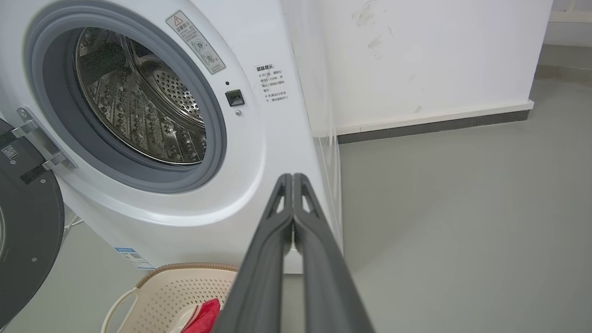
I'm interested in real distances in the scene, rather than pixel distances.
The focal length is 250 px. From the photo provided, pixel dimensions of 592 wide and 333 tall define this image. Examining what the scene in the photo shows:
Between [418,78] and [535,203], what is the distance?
0.504 meters

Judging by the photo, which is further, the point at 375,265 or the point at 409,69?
the point at 409,69

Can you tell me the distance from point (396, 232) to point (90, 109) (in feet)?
2.591

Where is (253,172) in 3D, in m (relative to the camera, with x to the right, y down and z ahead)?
(-0.076, 0.011, 0.436)

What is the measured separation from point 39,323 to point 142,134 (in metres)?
0.674

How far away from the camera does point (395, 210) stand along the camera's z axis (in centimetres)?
73.5

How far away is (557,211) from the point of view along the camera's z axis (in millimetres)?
601

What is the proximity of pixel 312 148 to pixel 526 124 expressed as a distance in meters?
0.955

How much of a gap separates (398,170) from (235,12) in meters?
0.754

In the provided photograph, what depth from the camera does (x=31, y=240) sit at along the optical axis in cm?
43.7

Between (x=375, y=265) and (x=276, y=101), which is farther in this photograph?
(x=375, y=265)

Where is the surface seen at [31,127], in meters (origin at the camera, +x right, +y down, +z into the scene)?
(-0.495, -0.073, 0.428)

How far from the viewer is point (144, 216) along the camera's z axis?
552 mm

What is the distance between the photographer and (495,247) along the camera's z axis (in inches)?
22.72

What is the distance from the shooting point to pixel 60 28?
32.0cm

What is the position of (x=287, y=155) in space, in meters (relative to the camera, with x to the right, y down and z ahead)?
(-0.014, -0.018, 0.382)

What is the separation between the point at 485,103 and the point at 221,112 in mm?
944

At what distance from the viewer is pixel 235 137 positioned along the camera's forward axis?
1.311ft

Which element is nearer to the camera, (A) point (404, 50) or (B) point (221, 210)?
(B) point (221, 210)

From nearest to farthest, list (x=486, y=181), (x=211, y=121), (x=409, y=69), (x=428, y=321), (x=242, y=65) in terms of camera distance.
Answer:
(x=242, y=65) → (x=211, y=121) → (x=428, y=321) → (x=486, y=181) → (x=409, y=69)

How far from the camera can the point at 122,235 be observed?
1.994 feet

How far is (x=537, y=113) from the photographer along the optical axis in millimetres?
907

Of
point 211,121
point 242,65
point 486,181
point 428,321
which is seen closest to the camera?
point 242,65
